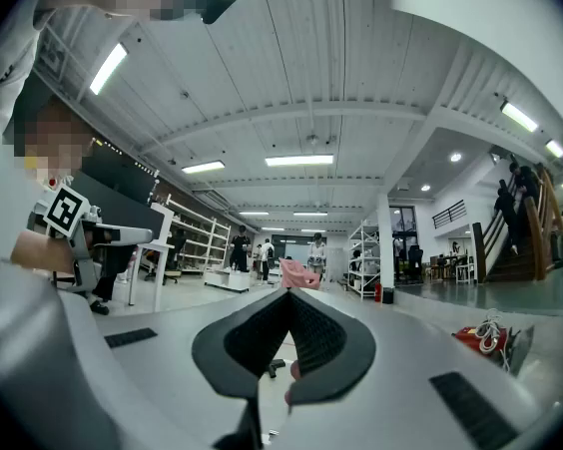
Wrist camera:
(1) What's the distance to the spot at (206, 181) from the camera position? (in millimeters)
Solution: 4414 millimeters
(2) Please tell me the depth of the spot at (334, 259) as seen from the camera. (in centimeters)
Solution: 582.6 centimeters
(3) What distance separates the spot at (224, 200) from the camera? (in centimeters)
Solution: 534.1 centimeters
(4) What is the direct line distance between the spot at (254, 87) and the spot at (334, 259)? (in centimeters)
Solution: 596.0 centimeters
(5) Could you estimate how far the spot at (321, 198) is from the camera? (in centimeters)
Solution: 475.2 centimeters
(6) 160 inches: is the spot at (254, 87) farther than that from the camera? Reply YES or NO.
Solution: NO
